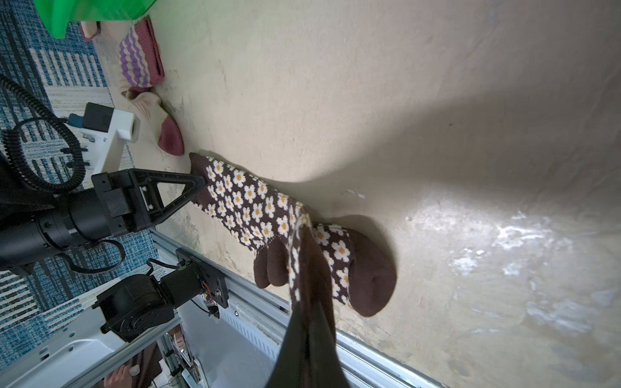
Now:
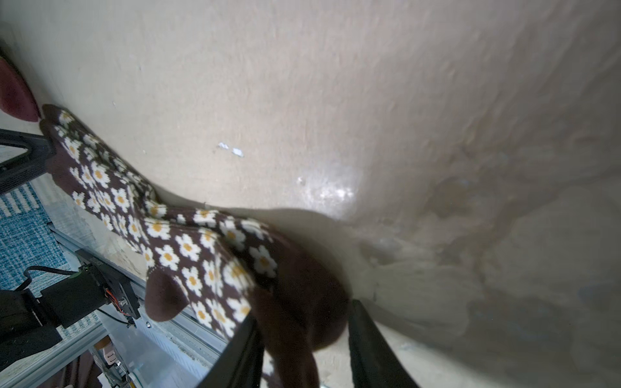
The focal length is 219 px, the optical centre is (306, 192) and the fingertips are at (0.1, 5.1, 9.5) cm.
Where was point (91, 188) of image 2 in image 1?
[221, 197]
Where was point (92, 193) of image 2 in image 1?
[222, 201]
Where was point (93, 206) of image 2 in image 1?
[221, 212]
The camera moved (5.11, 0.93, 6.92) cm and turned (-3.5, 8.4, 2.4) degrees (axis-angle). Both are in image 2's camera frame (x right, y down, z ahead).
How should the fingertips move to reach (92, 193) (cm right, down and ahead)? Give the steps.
Match in image 1: (222, 201)
Lens distortion: small
Corrected for the turn = (222, 201) rotated by (3.5, -8.4, -2.4) degrees = (183, 192)
Shift in x = 183 - 92 = 91 px
Pixels from centre = 183 - 306 = -123 px
Depth = (focal length × move right - pixels from centre × move ahead) / shift = (219 × 5.11 - (-123) × 6.92) / 91 = (1119.09 - (-851.16)) / 91 = 1970.25 / 91 = 21.7 cm
Right of the camera = (x - centre x) × depth / focal length = (92 - 306) × 21.7 / 219 = -21.2 cm
Down from the camera = (y - centre y) × depth / focal length = (193 - 192) × 21.7 / 219 = 0.1 cm
From the fingertips = (right, down, depth) - fingertips = (-21.2, 0.1, 21.7) - (0.1, 5.1, 9.5) = (-21.3, -5.0, 12.2) cm
Is that point where the fingertips would close? no
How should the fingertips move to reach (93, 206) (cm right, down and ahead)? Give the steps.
Match in image 1: (221, 212)
Lens distortion: small
Corrected for the turn = (221, 212) rotated by (3.5, -8.4, -2.4) degrees = (183, 204)
Shift in x = 183 - 93 = 90 px
Pixels from centre = 183 - 306 = -123 px
Depth = (focal length × move right - pixels from centre × move ahead) / shift = (219 × 5.11 - (-123) × 6.92) / 90 = (1119.09 - (-851.16)) / 90 = 1970.25 / 90 = 21.9 cm
Right of the camera = (x - centre x) × depth / focal length = (93 - 306) × 21.9 / 219 = -21.3 cm
Down from the camera = (y - centre y) × depth / focal length = (206 - 192) × 21.9 / 219 = 1.4 cm
From the fingertips = (right, down, depth) - fingertips = (-21.3, 1.4, 21.9) - (0.1, 5.1, 9.5) = (-21.4, -3.7, 12.4) cm
Is that point where the fingertips would close? no
